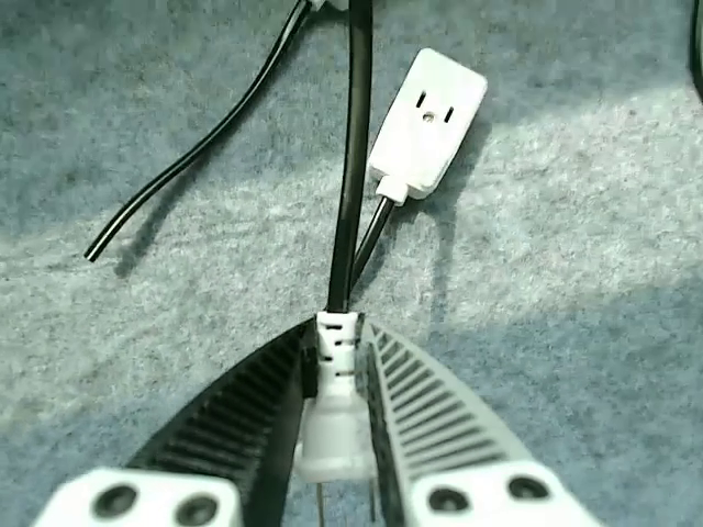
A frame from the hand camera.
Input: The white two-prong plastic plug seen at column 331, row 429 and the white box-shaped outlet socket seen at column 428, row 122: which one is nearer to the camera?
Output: the white two-prong plastic plug
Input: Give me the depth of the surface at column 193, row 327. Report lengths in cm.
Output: 19.5 centimetres
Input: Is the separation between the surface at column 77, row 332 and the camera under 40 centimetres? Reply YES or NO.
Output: YES
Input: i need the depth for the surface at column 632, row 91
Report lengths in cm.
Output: 21.5 centimetres
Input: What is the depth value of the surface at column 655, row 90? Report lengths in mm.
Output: 216 millimetres
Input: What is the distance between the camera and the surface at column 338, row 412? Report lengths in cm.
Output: 12.6 centimetres
